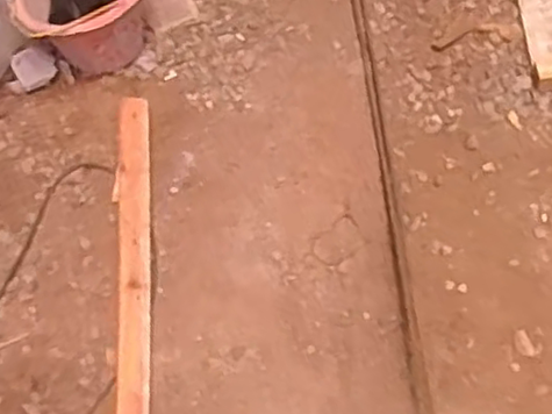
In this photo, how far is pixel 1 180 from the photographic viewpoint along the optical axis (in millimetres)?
1670

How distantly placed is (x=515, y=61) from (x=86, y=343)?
3.941 feet

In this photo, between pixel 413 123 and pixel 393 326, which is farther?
pixel 413 123

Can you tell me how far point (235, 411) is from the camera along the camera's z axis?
58.69 inches

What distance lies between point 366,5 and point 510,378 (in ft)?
3.180

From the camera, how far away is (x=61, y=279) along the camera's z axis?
1582 mm

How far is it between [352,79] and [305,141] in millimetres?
224

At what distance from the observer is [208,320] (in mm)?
1579

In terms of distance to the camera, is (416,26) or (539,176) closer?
(539,176)

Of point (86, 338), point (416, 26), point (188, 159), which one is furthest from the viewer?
point (416, 26)

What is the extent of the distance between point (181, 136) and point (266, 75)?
270mm

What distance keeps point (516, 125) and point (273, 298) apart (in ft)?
2.349

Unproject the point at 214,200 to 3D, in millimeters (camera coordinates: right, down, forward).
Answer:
(-134, -14, 1697)

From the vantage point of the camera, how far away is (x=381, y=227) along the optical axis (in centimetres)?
169.8

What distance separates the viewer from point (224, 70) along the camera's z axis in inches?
74.59

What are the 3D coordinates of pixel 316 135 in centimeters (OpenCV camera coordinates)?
(9.1, -16.3, 179.5)

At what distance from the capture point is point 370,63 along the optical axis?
6.303 ft

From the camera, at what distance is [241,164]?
1.747 metres

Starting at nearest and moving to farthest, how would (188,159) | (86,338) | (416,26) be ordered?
(86,338), (188,159), (416,26)

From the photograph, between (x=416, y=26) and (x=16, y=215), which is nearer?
(x=16, y=215)

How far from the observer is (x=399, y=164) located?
1780 mm

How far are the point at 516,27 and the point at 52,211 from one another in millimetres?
1207

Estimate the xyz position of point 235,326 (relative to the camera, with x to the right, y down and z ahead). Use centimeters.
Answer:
(-8.2, 23.6, 157.7)
